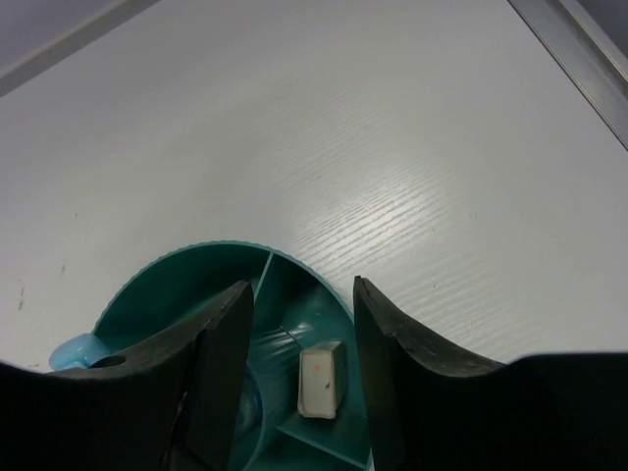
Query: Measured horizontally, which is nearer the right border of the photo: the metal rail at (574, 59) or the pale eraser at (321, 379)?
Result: the metal rail
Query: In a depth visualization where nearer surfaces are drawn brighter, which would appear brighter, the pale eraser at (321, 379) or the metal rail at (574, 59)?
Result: the pale eraser
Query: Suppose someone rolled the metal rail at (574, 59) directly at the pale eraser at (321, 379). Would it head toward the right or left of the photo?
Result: left
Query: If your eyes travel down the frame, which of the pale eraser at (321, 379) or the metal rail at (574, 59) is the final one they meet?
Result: the pale eraser
